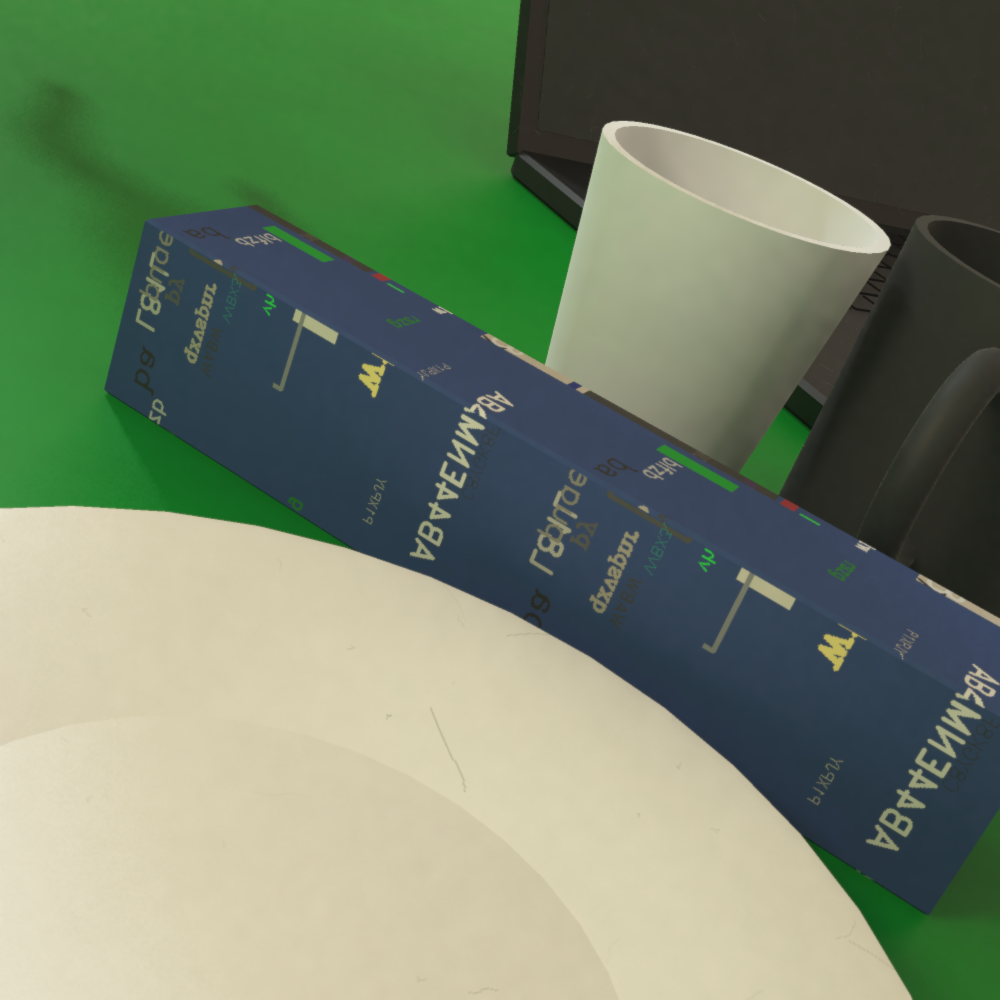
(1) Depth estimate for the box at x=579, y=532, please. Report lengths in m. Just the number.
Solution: 0.272
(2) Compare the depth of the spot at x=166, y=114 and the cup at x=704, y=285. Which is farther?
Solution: spot at x=166, y=114
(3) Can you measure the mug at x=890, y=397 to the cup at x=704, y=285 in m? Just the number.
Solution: 0.058
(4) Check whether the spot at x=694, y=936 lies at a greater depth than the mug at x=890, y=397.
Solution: No
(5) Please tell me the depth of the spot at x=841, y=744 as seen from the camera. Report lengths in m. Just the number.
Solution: 0.257
